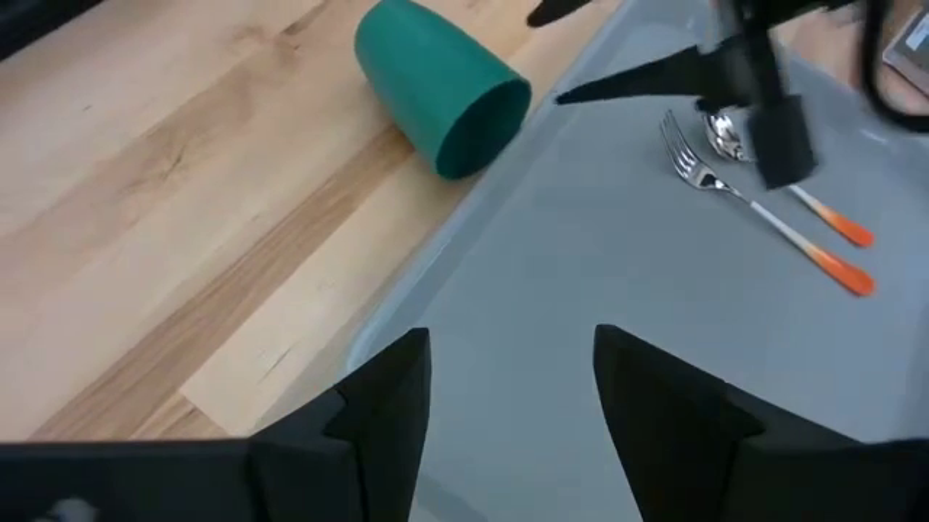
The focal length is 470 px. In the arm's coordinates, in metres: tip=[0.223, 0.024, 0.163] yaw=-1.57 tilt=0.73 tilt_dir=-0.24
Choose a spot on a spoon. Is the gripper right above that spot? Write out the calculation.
Spoon: at (723, 138)
Going straight down, the gripper lands at: (423, 403)
Gap right in the image ≈ 0.226 m
Gap up in the image ≈ 0.200 m
Image right, in the arm's axes = (cos(yaw), sin(yaw)) = (cos(-1.57), sin(-1.57)) = (0.001, -1.000)
Image up, in the arm's axes = (-sin(yaw), cos(yaw)) = (1.000, 0.001)
Move = gap right × image right + gap up × image up = 0.226 × (0.001, -1.000) + 0.200 × (1.000, 0.001) = (0.200, -0.226) m
Target = tip + move = (0.223, 0.024) + (0.200, -0.226) = (0.423, -0.202) m
Distance to move = √(0.200² + (-0.226)²) = 0.302 m
Lined up (within 0.02 m)? 0.302 ≥ 0.02, so no
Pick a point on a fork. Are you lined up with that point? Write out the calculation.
Fork: at (694, 171)
Going straight down, the gripper lands at: (423, 403)
Gap right in the image ≈ 0.201 m
Gap up in the image ≈ 0.173 m
Image right, in the arm's axes = (cos(yaw), sin(yaw)) = (cos(-1.57), sin(-1.57)) = (0.001, -1.000)
Image up, in the arm's axes = (-sin(yaw), cos(yaw)) = (1.000, 0.001)
Move = gap right × image right + gap up × image up = 0.201 × (0.001, -1.000) + 0.173 × (1.000, 0.001) = (0.173, -0.201) m
Target = tip + move = (0.223, 0.024) + (0.173, -0.201) = (0.396, -0.177) m
Distance to move = √(0.173² + (-0.201)²) = 0.265 m
Lined up (within 0.02 m)? 0.265 ≥ 0.02, so no
